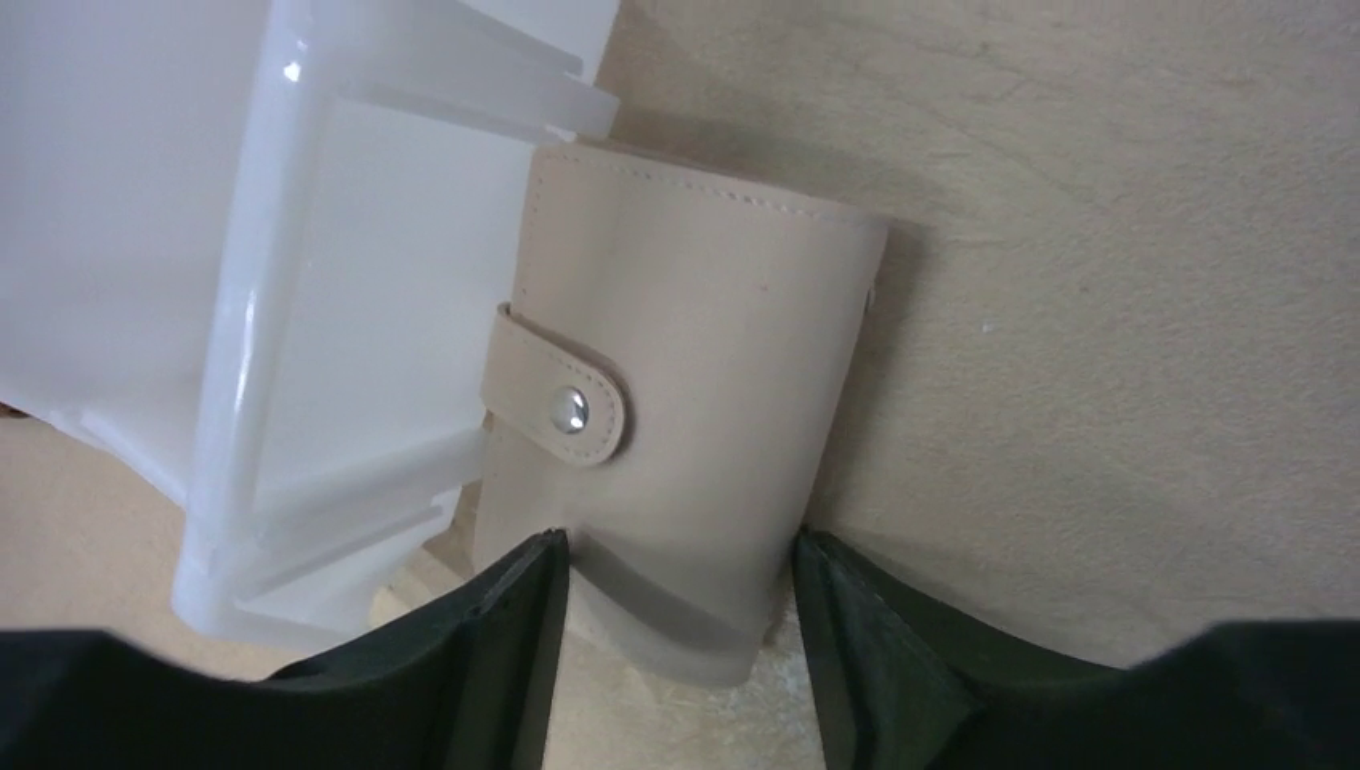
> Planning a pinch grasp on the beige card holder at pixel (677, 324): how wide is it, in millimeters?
The true width of the beige card holder at pixel (677, 324) is 75mm.
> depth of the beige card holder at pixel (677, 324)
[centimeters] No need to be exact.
The range from the camera to the beige card holder at pixel (677, 324) is 13cm.
